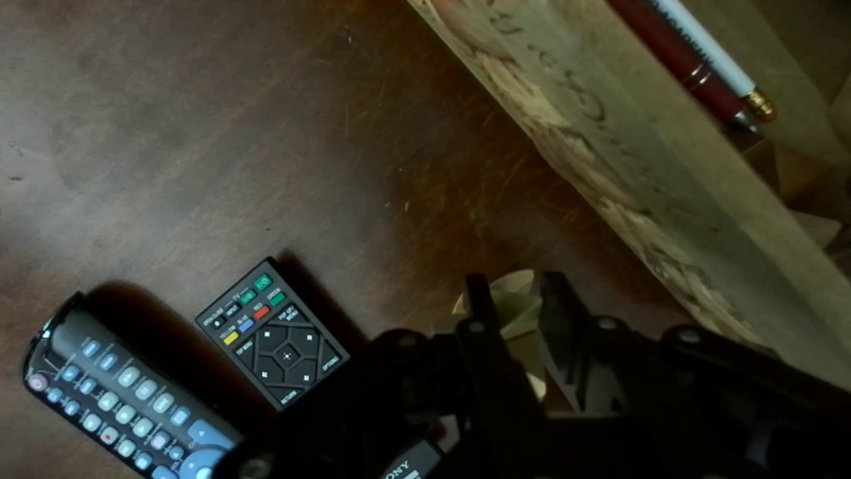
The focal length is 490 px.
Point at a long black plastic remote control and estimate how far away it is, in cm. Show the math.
Pixel: (126, 398)
Edge pixels: (94, 439), (153, 370)
Size in pixels = √((153 − 94)² + (439 − 370)²) = 91 px
Actual size ≈ 4.3 cm
Depth = focal length × actual size ÷ size in pixels = 490 × 4.3 ÷ 91 = 23.2 cm
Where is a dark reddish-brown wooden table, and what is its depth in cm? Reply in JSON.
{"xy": [200, 134], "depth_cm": 22.8}
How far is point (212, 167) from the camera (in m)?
0.23
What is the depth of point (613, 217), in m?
0.20
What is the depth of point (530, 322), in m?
0.17
